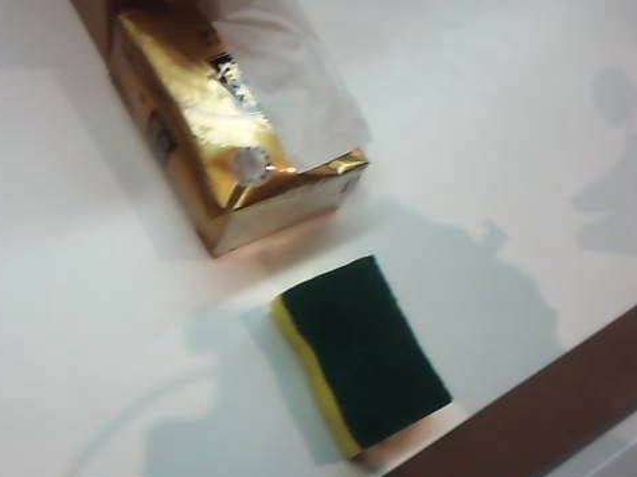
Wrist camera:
in the frame, does the tissue pack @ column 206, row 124 sit left or right of the sponge?
left
Is the sponge too wide to grasp if the fingers open to 5 inches? Answer yes or no.
no
Vertically in the image, from the sponge to the tissue pack: up or down?
up
